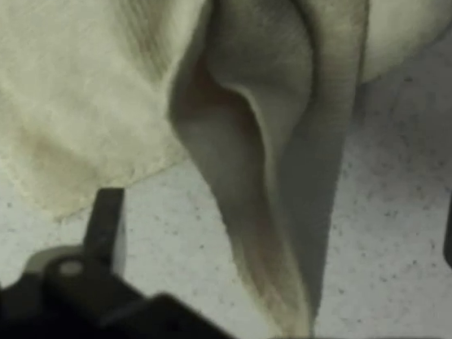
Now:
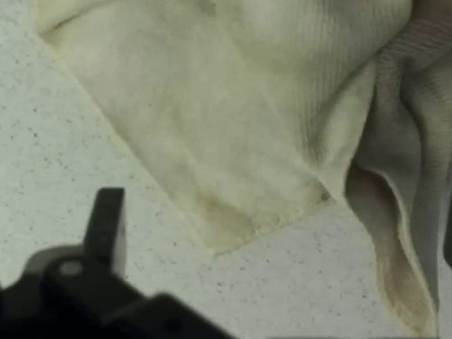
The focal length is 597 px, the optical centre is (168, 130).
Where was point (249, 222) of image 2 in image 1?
[94, 174]
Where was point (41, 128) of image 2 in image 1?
out of view
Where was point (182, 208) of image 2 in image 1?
[1, 153]
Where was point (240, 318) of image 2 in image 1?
hidden
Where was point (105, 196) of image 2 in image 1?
on the gripper
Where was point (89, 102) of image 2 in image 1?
out of view
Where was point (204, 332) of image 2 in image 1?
on the gripper
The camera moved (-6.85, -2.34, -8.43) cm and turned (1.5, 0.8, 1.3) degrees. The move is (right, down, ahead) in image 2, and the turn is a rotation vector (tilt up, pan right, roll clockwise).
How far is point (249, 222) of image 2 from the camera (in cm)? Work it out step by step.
Same point in image 1: (94, 174)
Lens distortion: small
With the camera's turn undone = (94, 174) rotated by (-1.5, -0.8, -1.3) degrees = (87, 192)
Disparity in x = 87 - 249 = -162 px
Pixels from centre = 87 - 168 = -81 px
Depth = (focal length * move right - pixels from centre * move ahead) / disparity = (597 * (-6.85) - (-81) * (-8.43)) / (-162) = (-4089.45 - 682.83) / (-162) = -4772.28 / (-162) = 29.5 cm
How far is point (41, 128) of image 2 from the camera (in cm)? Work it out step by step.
Same point in image 1: out of view, so can't triangulate
Estimated depth ~ 29.4 cm
